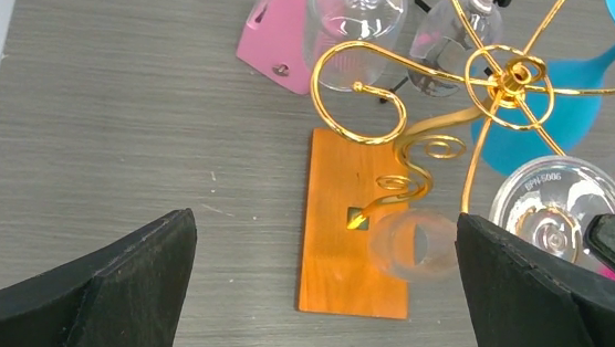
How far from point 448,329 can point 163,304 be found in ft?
1.581

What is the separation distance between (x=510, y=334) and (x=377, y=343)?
17.44 inches

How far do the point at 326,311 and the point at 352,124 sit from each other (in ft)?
0.767

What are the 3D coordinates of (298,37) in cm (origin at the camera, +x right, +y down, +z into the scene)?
(-1.0, -15.0, 52.3)

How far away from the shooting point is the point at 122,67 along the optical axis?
57.6 centimetres

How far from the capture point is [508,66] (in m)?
0.268

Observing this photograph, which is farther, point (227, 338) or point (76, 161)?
point (76, 161)

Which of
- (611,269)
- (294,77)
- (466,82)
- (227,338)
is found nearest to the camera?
(611,269)

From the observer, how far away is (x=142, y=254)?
11.1cm

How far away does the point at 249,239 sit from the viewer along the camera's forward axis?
1.751 ft

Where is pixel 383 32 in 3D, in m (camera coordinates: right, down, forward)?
(0.049, -0.090, 0.302)

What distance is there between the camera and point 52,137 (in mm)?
533

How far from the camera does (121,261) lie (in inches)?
4.09

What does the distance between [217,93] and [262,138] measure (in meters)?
0.080

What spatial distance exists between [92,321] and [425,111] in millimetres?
591

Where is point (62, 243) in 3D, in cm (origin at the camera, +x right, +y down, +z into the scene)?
(-24.8, 7.1, 49.9)

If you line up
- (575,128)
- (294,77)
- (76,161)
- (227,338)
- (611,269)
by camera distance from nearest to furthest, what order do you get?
(611,269), (575,128), (227,338), (76,161), (294,77)

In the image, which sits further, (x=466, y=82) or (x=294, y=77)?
(x=294, y=77)

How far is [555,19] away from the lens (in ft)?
2.430

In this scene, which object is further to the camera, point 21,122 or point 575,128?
point 21,122

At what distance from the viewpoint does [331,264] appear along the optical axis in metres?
0.521

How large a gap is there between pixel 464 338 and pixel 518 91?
1.190ft

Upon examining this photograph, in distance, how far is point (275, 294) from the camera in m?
0.519
